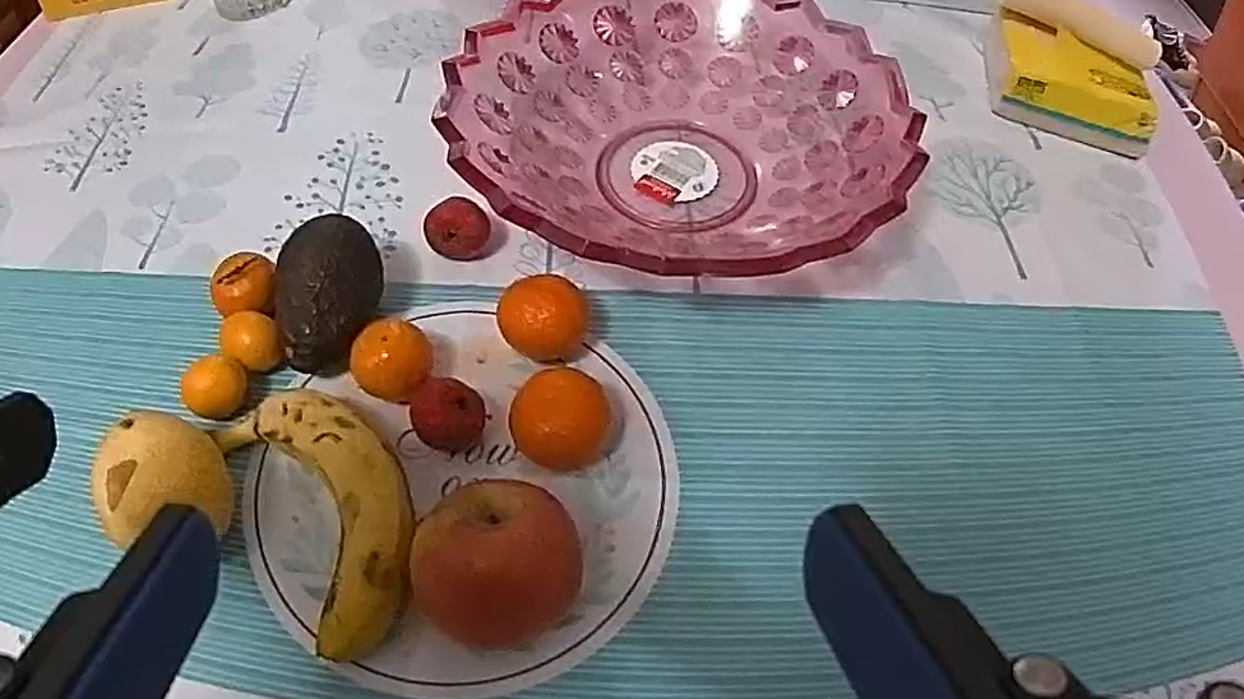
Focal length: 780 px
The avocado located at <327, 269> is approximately 2.1 inches in width.
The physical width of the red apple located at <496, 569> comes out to 2.5 inches.
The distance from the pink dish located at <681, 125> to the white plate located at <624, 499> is 10.3 inches.
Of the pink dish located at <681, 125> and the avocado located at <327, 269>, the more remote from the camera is the pink dish.
